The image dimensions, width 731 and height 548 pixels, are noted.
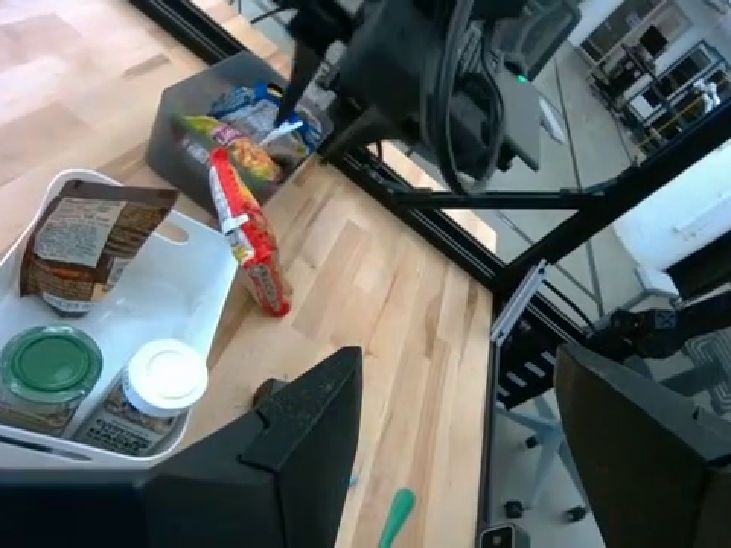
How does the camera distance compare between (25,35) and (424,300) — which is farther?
(424,300)

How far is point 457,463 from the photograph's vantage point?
0.55 metres

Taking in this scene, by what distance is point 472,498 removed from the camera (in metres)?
0.53

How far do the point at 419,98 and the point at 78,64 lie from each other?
0.46m

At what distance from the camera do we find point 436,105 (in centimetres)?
27.1

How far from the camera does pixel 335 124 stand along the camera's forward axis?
2.132ft

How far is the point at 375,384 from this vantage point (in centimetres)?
54.4

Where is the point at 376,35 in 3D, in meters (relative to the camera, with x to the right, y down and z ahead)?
(0.006, -0.123, 0.256)

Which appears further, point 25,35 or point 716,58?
point 716,58

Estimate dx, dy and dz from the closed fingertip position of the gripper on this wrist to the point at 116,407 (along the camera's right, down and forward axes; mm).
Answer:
(-164, 57, 191)

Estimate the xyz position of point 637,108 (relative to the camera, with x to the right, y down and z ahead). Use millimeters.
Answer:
(2777, -1693, 4770)

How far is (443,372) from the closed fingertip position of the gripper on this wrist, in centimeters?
53.3

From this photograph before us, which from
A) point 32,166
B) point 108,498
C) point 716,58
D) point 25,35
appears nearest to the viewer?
point 108,498

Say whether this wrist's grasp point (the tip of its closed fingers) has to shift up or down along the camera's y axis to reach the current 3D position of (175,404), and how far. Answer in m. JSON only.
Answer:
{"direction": "down", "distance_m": 0.054}

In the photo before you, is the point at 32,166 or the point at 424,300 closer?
the point at 32,166

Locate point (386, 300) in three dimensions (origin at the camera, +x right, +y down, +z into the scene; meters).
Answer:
(0.028, 0.034, 0.635)

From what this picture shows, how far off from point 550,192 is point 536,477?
1.55 m

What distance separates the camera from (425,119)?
0.28 metres

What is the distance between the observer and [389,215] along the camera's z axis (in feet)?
2.47

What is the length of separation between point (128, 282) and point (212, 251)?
0.08 metres

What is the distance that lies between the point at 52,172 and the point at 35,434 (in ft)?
0.91

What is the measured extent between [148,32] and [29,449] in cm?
55.3

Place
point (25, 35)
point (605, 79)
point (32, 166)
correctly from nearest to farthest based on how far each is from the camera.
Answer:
point (32, 166), point (25, 35), point (605, 79)

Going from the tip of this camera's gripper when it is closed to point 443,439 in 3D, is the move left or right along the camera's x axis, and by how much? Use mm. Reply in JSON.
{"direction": "right", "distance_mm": 69}

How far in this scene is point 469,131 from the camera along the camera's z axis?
0.32 m

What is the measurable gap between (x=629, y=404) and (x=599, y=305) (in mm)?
3458

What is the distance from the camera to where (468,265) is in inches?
31.20
